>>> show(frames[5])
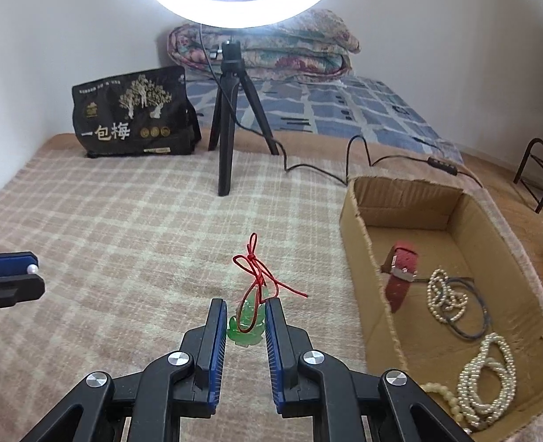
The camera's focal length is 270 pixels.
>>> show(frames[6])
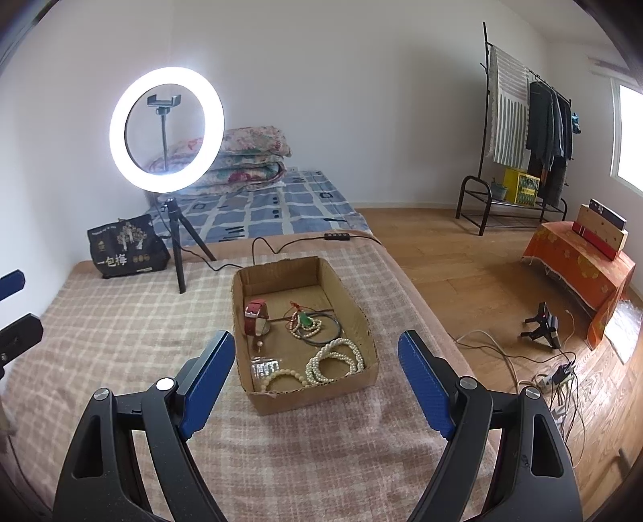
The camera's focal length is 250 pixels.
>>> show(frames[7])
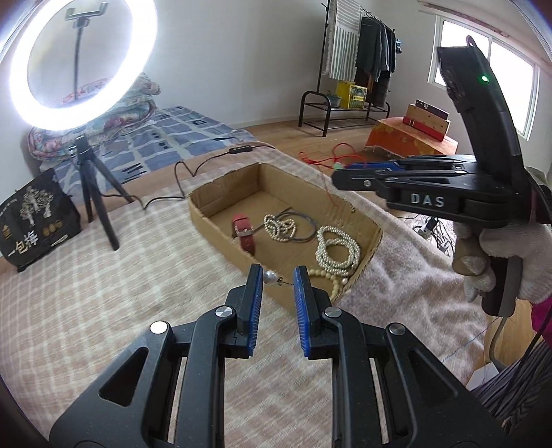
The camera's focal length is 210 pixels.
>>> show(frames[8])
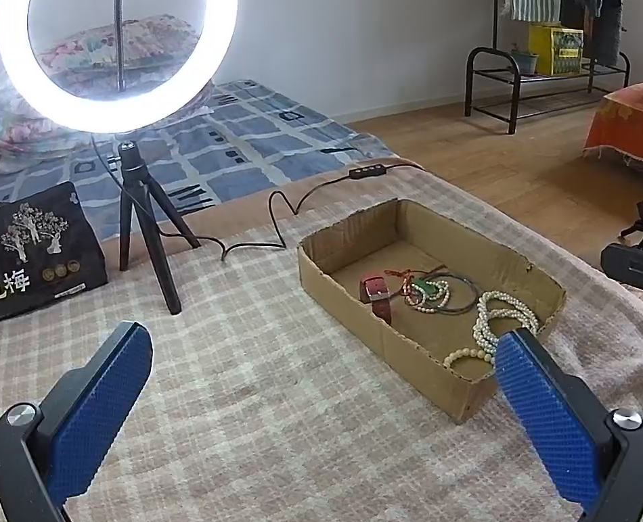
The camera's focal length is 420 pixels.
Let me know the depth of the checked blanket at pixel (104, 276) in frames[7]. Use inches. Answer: 9.3 in
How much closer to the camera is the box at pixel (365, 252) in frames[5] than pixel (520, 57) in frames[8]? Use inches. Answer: 59.5 in
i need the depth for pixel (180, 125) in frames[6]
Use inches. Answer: 47.0 in
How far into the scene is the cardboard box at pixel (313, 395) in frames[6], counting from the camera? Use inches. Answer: 10.1 in
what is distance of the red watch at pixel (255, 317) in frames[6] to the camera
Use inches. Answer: 13.4 in
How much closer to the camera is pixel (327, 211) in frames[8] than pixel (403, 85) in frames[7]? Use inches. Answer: 62.1 in
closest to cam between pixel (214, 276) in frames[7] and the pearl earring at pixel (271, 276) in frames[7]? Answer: the pearl earring at pixel (271, 276) in frames[7]
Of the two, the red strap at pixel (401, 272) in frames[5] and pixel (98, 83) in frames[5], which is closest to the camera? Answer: the red strap at pixel (401, 272) in frames[5]
